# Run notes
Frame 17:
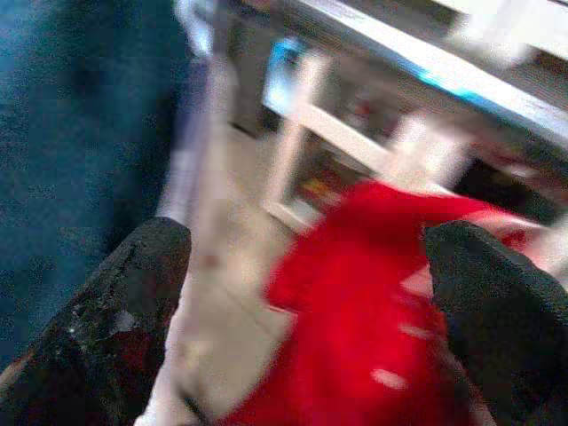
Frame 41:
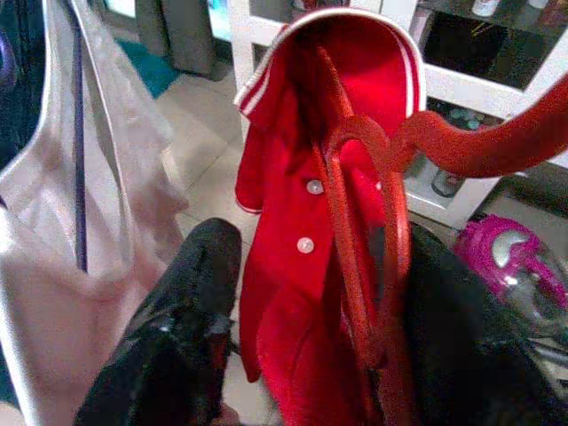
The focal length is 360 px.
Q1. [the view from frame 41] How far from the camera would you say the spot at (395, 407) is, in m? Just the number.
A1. 0.072

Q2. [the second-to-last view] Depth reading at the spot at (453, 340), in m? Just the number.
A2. 0.087

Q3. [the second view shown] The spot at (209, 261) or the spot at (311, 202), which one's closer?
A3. spot at (209, 261)

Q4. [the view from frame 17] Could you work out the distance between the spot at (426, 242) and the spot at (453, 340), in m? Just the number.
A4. 0.029

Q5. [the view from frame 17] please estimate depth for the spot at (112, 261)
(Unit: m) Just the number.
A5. 0.073

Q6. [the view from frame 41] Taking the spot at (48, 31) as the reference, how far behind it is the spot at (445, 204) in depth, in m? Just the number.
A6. 0.755

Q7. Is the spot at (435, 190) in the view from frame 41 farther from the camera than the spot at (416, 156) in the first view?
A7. yes

